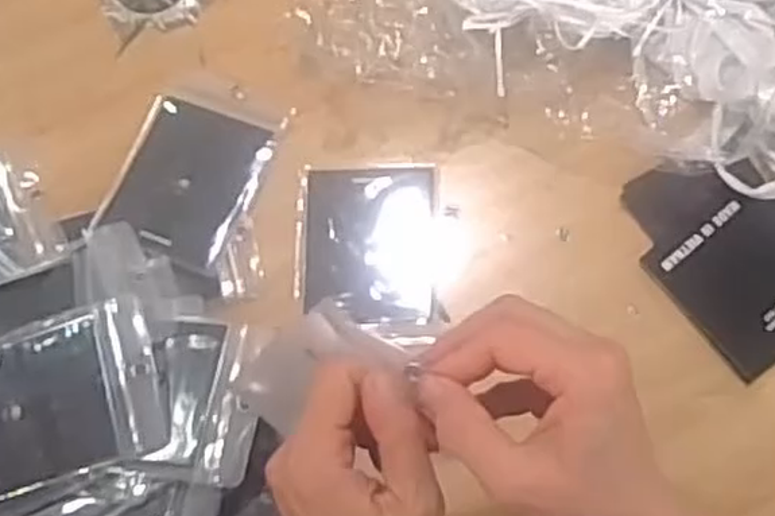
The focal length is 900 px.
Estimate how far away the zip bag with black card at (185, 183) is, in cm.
58.2
